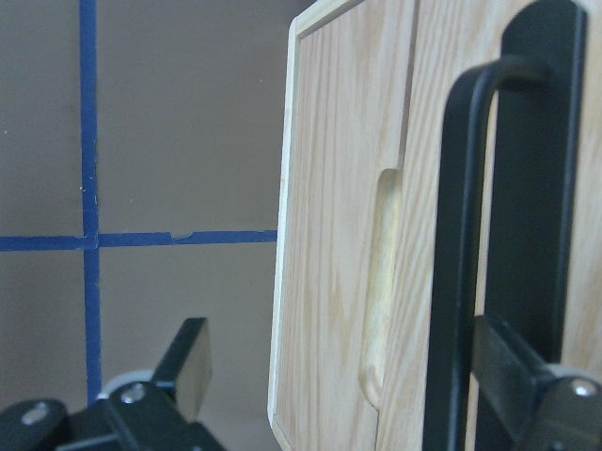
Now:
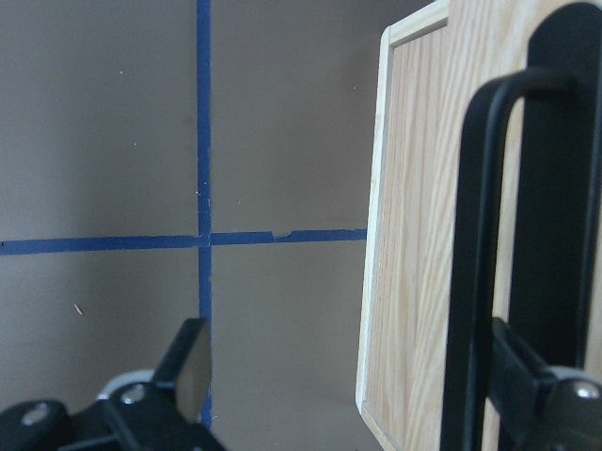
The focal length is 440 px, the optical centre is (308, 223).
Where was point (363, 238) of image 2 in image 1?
[272, 239]
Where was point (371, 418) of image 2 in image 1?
[280, 432]
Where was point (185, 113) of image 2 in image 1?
[66, 99]
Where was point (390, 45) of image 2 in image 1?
[297, 37]
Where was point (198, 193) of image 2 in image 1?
[82, 188]
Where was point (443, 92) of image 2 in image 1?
[341, 84]
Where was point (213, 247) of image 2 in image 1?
[101, 249]
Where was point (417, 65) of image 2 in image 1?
[319, 56]
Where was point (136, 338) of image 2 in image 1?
[9, 353]
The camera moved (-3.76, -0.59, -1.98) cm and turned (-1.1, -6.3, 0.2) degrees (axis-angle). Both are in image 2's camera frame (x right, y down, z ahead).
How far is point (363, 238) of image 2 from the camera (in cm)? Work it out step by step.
Match in image 1: (272, 239)
Lens distortion: small
Without the rotation = (272, 239) rotated by (1.1, 6.3, -0.2) degrees = (321, 231)
Shift in x = 321 - 363 = -42 px
Pixels from centre = 321 - 308 = 13 px
Depth = (focal length * move right - pixels from centre * move ahead) / shift = (440 * (-3.76) - 13 * (-1.98)) / (-42) = (-1654.4 - (-25.74)) / (-42) = -1628.66 / (-42) = 38.8 cm
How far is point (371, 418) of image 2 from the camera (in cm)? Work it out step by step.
Match in image 1: (280, 432)
Lens distortion: small
Without the rotation = (280, 432) rotated by (1.1, 6.3, -0.2) degrees = (329, 422)
Shift in x = 329 - 371 = -42 px
Pixels from centre = 329 - 308 = 21 px
Depth = (focal length * move right - pixels from centre * move ahead) / shift = (440 * (-3.76) - 21 * (-1.98)) / (-42) = (-1654.4 - (-41.58)) / (-42) = -1612.82 / (-42) = 38.4 cm
